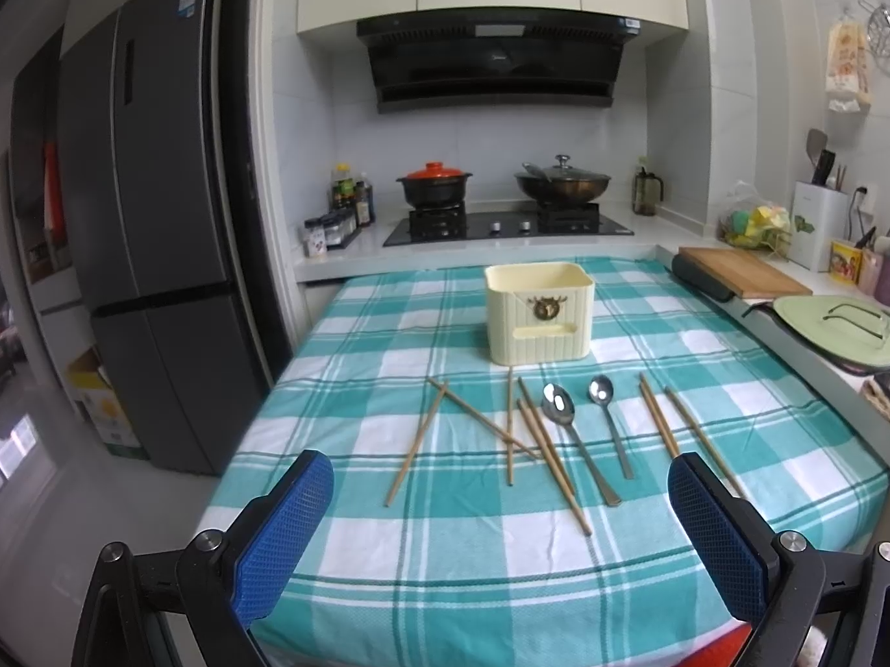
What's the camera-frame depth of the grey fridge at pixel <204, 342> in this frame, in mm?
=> 1000
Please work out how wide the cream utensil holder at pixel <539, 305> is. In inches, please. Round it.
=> 6
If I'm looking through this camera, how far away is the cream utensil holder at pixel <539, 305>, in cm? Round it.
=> 58
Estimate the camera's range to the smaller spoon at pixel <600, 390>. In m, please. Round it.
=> 0.53
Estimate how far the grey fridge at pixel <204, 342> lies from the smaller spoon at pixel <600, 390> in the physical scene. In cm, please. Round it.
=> 115
